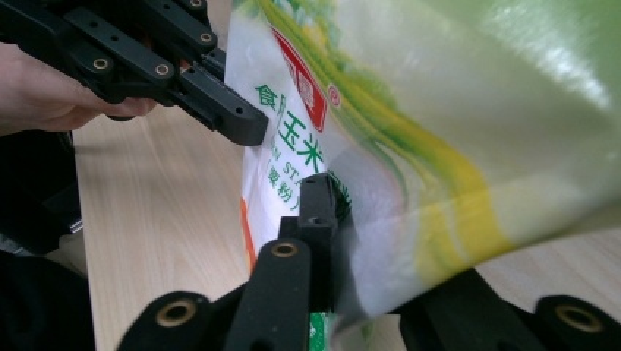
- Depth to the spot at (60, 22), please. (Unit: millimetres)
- 130 mm
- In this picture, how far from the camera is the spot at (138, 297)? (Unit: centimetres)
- 22.3 cm
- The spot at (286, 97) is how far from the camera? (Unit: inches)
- 5.2 in
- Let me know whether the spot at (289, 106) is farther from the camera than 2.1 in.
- Yes
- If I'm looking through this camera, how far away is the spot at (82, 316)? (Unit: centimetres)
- 32.4 cm
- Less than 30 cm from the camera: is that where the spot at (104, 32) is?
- Yes
